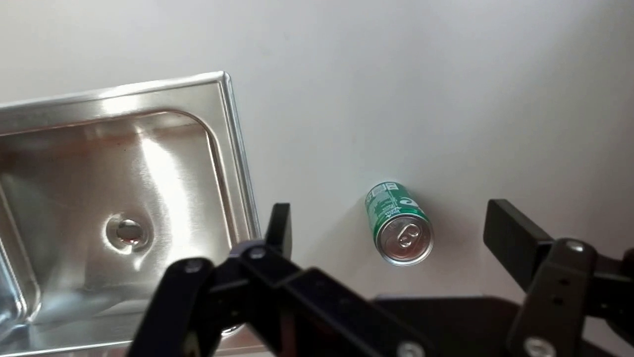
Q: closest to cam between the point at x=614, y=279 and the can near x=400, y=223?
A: The point at x=614, y=279 is nearer.
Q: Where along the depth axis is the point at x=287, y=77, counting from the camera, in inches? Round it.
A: 16 in, roughly.
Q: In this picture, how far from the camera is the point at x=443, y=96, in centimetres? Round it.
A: It's 40 cm away.
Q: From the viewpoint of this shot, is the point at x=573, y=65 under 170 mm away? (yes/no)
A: no
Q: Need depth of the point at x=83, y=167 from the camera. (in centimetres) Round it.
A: It's 43 cm away.
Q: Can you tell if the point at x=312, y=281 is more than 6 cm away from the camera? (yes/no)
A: yes
